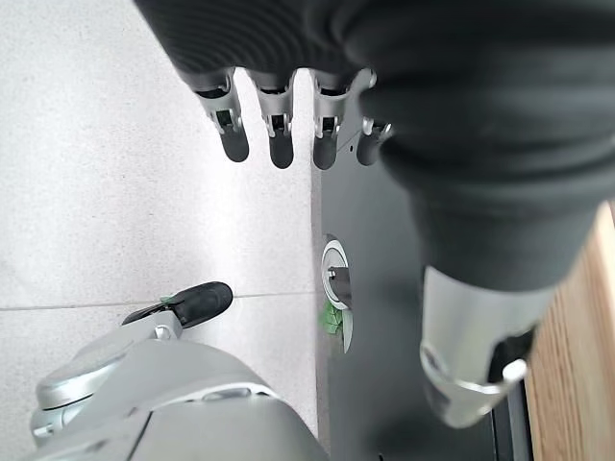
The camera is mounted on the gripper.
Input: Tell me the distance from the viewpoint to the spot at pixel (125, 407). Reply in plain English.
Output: Roughly 12.9 cm from the viewpoint.
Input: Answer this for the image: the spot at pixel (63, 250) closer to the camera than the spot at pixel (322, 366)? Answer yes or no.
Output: yes
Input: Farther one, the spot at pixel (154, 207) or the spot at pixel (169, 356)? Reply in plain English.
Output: It would be the spot at pixel (154, 207).
